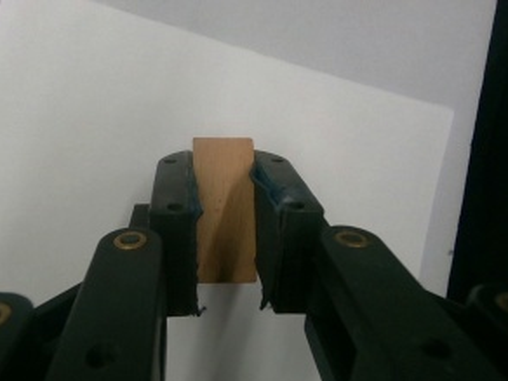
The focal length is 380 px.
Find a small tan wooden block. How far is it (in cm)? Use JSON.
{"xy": [221, 153], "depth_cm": 10.2}
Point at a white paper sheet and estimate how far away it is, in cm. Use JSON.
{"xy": [103, 84], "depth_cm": 11.9}
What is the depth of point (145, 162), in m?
0.116
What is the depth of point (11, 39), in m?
0.119
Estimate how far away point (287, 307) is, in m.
0.088
